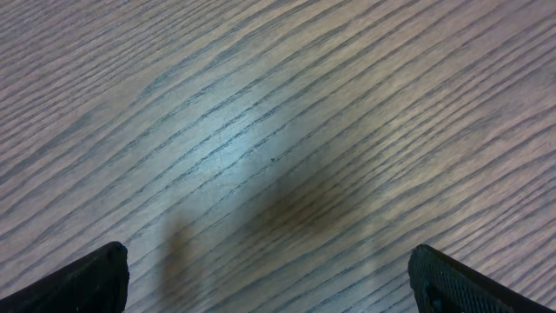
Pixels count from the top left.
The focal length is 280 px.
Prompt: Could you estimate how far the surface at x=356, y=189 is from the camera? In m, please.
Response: roughly 0.150 m

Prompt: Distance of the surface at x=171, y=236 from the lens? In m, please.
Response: roughly 0.145 m

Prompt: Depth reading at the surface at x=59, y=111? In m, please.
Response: roughly 0.149 m

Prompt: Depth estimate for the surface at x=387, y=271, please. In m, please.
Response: roughly 0.147 m

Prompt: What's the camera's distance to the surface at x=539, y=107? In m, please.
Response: roughly 0.156 m

